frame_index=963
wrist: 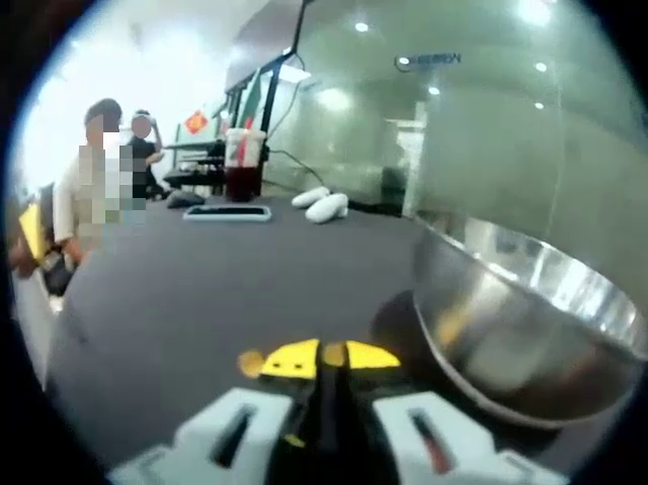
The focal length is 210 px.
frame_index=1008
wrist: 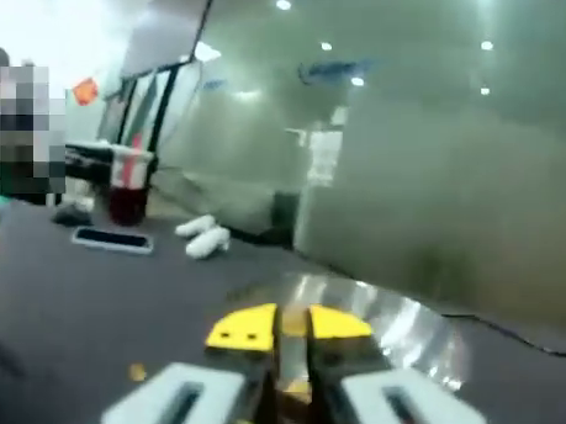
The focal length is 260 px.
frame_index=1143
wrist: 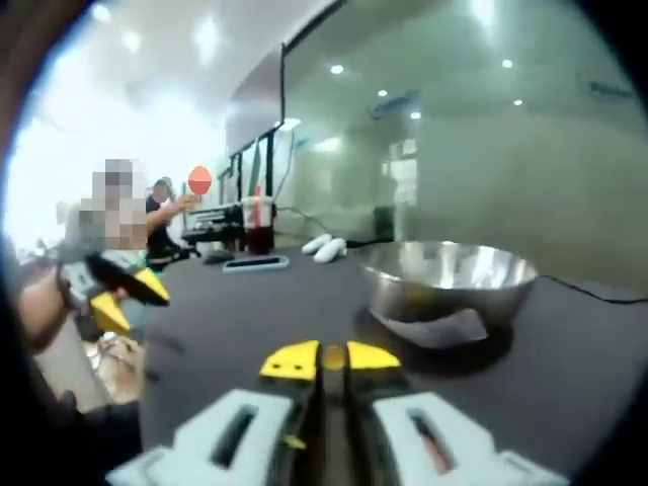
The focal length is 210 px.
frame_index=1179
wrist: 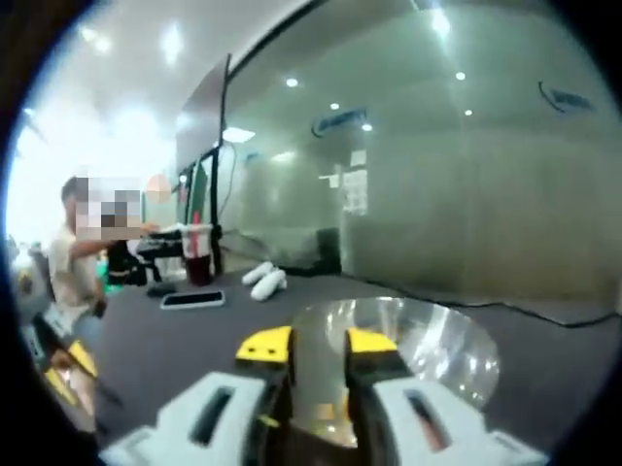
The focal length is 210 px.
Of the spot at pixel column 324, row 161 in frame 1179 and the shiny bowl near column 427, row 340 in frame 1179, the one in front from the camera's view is the shiny bowl near column 427, row 340 in frame 1179.
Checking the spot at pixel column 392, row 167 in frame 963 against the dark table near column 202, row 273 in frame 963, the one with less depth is the dark table near column 202, row 273 in frame 963.
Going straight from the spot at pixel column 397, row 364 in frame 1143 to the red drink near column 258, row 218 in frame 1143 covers 618 mm.
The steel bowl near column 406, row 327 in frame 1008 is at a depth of 220 mm.
